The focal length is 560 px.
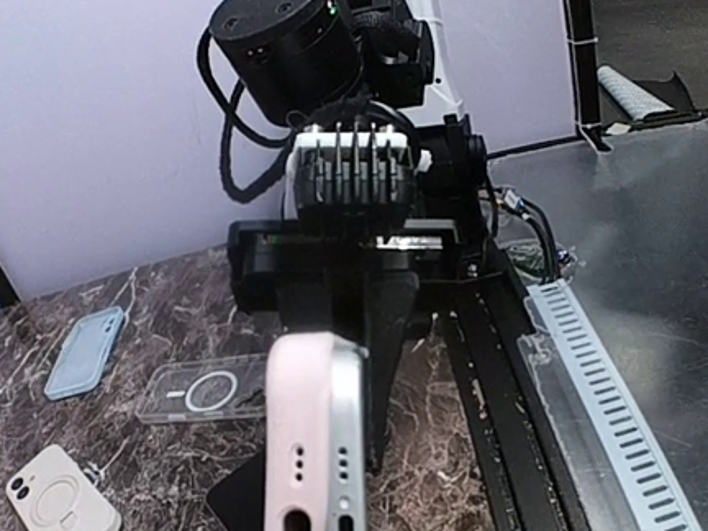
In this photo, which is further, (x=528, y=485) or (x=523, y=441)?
(x=523, y=441)

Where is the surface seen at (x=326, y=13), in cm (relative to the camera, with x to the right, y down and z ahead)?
(-1.3, -10.9, 22.7)

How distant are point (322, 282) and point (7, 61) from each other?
769 mm

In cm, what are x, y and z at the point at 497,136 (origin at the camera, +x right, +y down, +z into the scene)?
(21.0, -19.1, 79.8)

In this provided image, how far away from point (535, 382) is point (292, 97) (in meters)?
0.30

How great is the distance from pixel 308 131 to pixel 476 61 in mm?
654

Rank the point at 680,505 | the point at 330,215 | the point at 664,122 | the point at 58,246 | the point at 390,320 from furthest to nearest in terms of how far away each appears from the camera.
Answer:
the point at 58,246
the point at 664,122
the point at 680,505
the point at 390,320
the point at 330,215

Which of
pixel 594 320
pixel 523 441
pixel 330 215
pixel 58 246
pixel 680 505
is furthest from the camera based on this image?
pixel 58 246

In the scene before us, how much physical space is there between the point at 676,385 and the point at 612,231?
0.768 feet

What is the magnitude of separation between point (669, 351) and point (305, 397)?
0.41m

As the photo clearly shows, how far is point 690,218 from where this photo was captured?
54.9 centimetres

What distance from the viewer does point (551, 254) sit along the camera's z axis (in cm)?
54.8

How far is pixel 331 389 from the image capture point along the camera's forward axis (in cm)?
10.0

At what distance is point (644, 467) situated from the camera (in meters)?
0.33

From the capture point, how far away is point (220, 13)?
0.784 ft

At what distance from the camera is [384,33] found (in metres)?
0.29

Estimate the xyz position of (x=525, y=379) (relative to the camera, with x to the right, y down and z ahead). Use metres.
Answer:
(0.136, 0.090, 0.428)

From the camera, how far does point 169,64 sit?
0.72 m

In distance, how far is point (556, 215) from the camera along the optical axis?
2.041 feet

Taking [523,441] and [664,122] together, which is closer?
[523,441]

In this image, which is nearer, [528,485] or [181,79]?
[528,485]

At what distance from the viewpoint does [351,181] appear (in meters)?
0.16

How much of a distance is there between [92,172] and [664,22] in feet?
16.01
